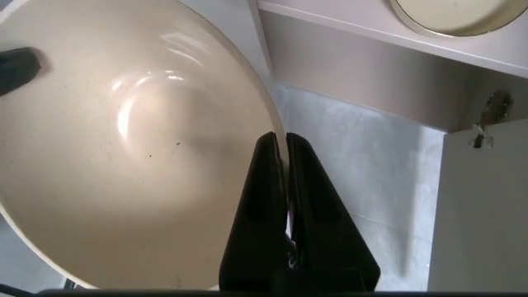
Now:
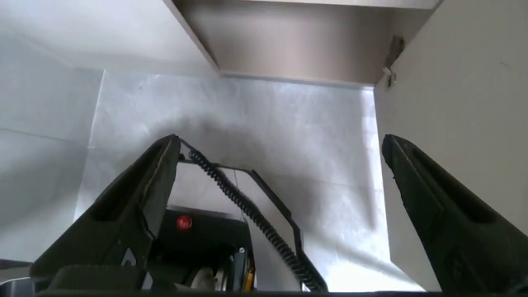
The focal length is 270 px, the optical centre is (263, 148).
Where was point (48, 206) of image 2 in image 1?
hidden
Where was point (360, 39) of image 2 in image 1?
[443, 74]
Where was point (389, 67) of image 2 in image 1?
[484, 126]
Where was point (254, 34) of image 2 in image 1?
[321, 44]
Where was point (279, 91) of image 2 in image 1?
[330, 108]
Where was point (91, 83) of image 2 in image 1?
hidden
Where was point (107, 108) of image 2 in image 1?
hidden
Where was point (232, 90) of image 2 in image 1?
[278, 97]
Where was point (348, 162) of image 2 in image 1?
[391, 202]
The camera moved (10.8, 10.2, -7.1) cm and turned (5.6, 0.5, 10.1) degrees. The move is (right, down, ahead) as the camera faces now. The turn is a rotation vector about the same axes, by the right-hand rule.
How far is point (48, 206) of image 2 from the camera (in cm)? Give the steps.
In image 1: hidden, so can't triangulate
Estimated depth ≈ 76.9 cm
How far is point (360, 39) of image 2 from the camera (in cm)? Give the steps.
In image 1: (443, 74)
Lens distortion: small
With the camera's turn undone = (443, 74) rotated by (-5.6, -0.5, -10.1) degrees = (422, 73)
Shift in x = 422 − 360 = 62 px
Pixels from centre = 422 − 263 = 159 px
Depth = (focal length × move right − pixels from centre × move ahead) ÷ shift = (270 × 10.8 − 159 × (-7.1)) ÷ 62 = (2916 − (-1128.9)) ÷ 62 = 4044.9 ÷ 62 = 65.2 cm
